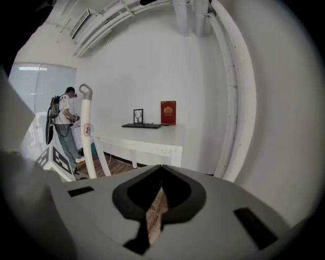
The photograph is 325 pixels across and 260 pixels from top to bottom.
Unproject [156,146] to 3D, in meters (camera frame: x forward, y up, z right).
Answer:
(0.349, -0.087, -0.034)

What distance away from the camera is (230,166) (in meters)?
0.37

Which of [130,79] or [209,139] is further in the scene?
[130,79]

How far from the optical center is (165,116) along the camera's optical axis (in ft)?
2.87

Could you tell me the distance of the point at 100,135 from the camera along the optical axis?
1.610 feet

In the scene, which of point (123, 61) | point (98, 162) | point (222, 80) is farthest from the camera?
point (98, 162)

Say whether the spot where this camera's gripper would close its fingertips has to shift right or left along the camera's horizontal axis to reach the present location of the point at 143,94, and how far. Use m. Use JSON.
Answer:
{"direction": "left", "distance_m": 0.255}

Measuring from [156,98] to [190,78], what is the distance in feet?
1.52

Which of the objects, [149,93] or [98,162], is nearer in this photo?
[149,93]

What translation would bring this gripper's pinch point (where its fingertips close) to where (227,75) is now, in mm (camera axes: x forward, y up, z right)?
(294, 449, 483)

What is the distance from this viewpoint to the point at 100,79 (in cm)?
113.8

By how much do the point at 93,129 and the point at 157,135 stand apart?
6.362 feet

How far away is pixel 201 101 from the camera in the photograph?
30.00 inches

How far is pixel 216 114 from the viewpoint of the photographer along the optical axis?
0.74 m

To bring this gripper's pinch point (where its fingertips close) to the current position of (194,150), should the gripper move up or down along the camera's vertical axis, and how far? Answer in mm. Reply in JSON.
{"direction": "down", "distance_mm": 222}

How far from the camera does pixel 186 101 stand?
2.655 ft

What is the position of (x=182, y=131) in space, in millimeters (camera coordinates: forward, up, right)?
(583, -23, 147)

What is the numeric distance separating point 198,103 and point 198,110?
0.07 m

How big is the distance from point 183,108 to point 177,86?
10.70 inches

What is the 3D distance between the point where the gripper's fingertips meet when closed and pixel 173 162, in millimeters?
285

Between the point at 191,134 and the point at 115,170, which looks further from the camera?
the point at 115,170

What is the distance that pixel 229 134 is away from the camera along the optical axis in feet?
1.49

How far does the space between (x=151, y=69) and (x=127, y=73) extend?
0.41m

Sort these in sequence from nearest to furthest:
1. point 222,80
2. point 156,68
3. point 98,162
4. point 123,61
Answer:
point 222,80
point 156,68
point 123,61
point 98,162

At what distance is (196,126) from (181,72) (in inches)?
25.24

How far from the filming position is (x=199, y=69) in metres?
0.69

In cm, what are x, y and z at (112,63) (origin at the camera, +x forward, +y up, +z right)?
(99.2, 117.2, -92.6)
